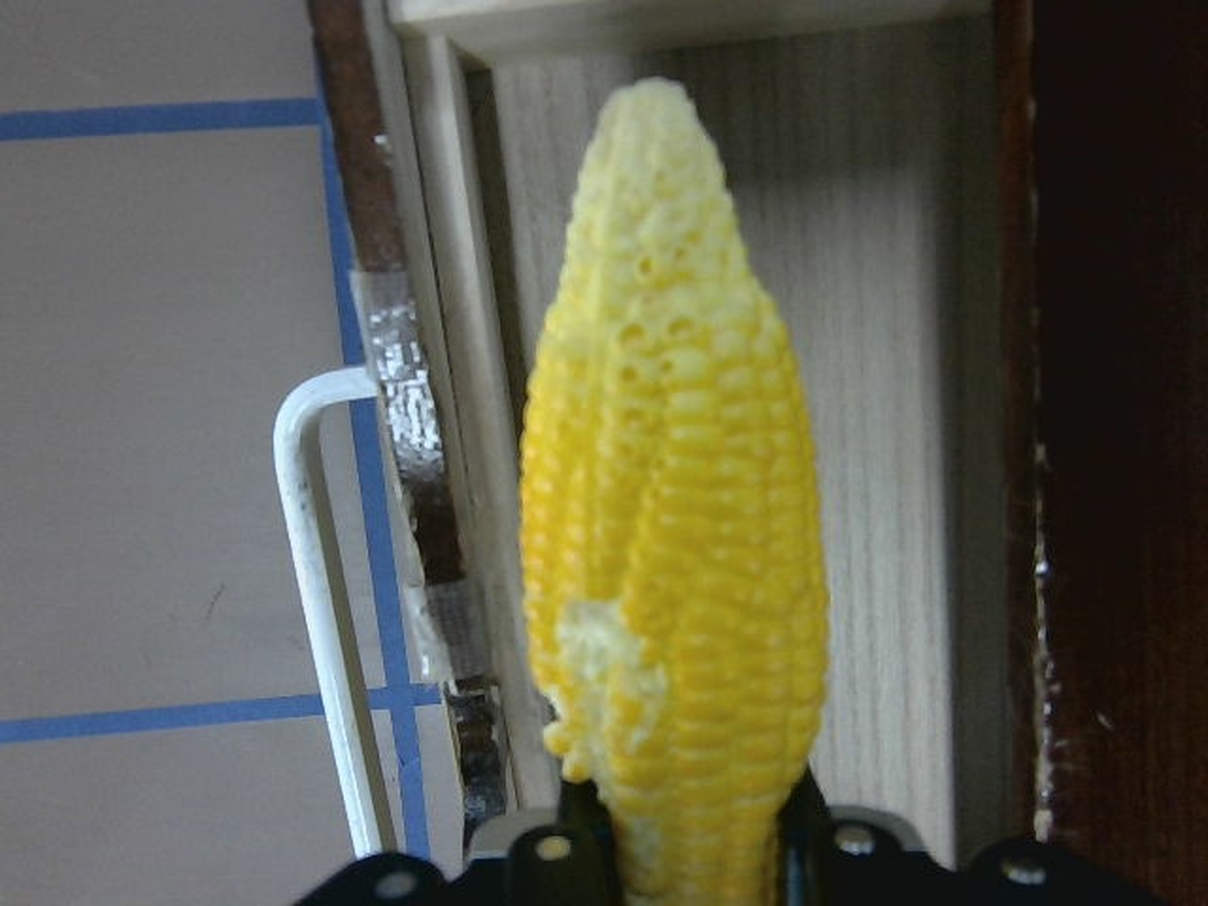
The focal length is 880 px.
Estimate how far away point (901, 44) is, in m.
0.217
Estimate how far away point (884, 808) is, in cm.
26.5
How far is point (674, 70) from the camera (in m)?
0.220
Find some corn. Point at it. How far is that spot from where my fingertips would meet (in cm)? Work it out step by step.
Where the fingertips would meet: at (677, 770), depth: about 16.0 cm
Corn: at (671, 567), depth: about 10.9 cm
Forward = object depth - fingertip depth = 10.9 - 16.0 = -5.1 cm
Right of the fingertips: about -0.5 cm
Down from the fingertips: about -4.4 cm
Distance = sqrt(forward^2 + right^2 + down^2) = sqrt((-5.1)^2 + (-0.5)^2 + (-4.4)^2) = 6.8 cm
